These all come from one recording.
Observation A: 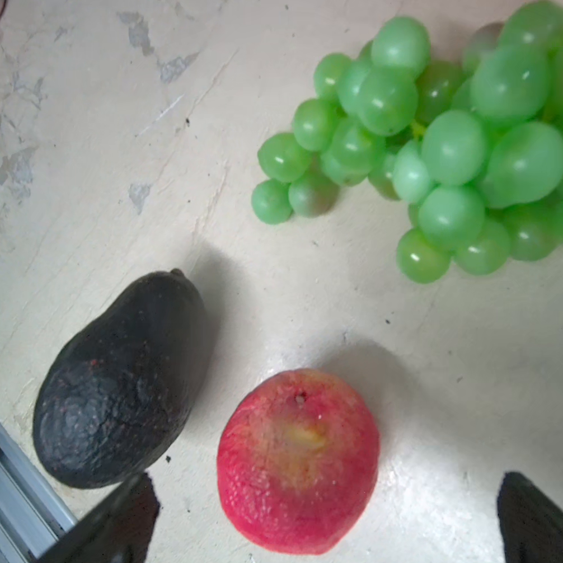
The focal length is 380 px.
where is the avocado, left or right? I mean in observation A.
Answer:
Left.
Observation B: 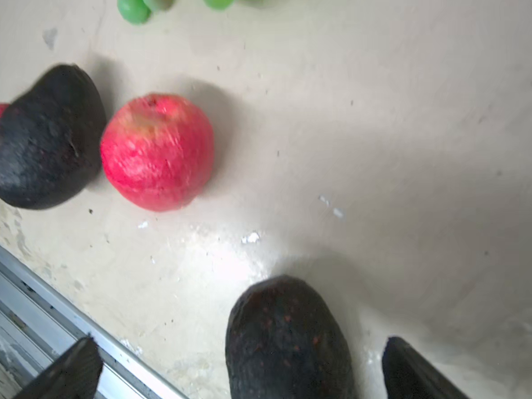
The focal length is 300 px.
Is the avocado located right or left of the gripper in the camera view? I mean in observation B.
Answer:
Left.
